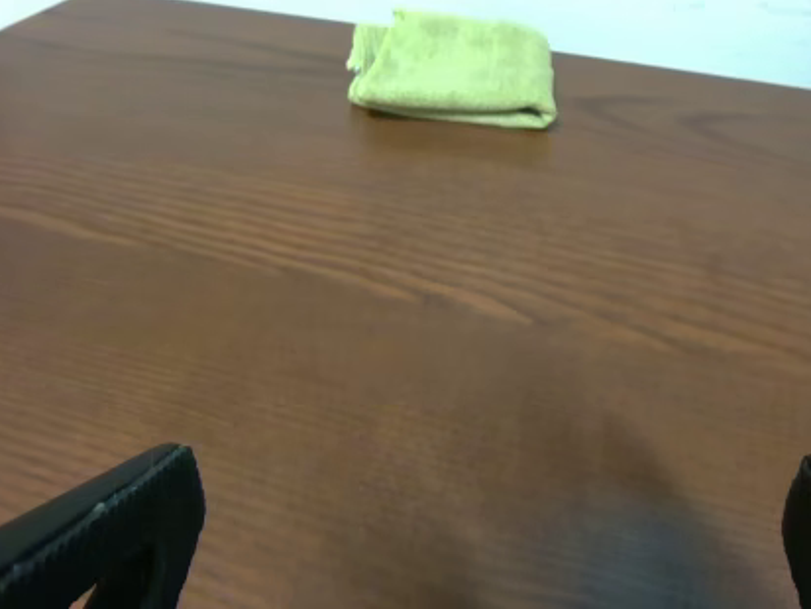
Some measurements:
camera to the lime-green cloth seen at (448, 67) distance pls 47.3 centimeters
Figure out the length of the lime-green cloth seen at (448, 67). 15.7 centimeters
